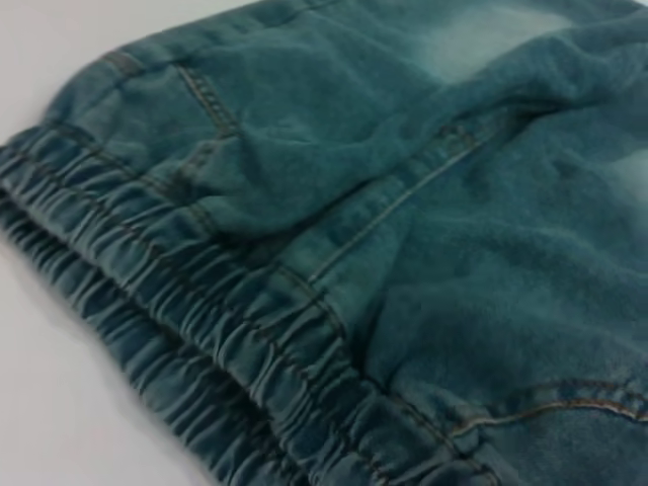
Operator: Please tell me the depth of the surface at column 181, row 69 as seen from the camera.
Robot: Around 326 millimetres.
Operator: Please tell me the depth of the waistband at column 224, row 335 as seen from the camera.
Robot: Around 232 millimetres.
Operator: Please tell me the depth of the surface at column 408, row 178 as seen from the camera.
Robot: Around 306 millimetres.
